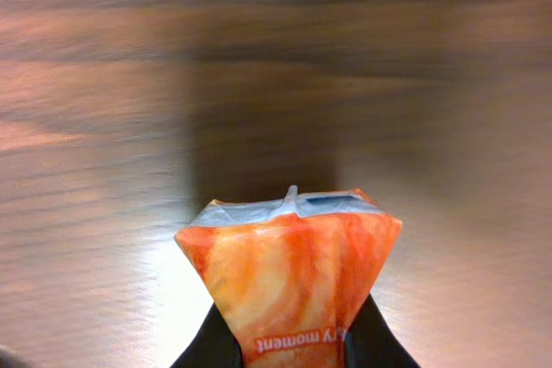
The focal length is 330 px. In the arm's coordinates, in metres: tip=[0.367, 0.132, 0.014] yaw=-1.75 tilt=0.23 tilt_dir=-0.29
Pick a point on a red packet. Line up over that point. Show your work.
Red packet: pixel (288, 255)
Going straight down, the gripper lands at: (282, 263)
Gap right in the picture: about 0.000 m
Gap up in the picture: about 0.026 m
Picture right, in the arm's axes = (cos(yaw), sin(yaw)) = (cos(-1.75), sin(-1.75)) = (-0.178, -0.984)
Picture up, in the arm's axes = (-sin(yaw), cos(yaw)) = (0.984, -0.178)
Move = gap right * picture right + gap up * picture up = 0.000 * (-0.178, -0.984) + 0.026 * (0.984, -0.178) = (0.026, -0.005) m
Target = tip + move = (0.367, 0.132) + (0.026, -0.005) = (0.393, 0.127) m
Length of the move = sqrt(0.026^2 + (-0.005)^2) = 0.026 m
Lined up to begin with (within 0.02 m)? 0.026 >= 0.02, so no
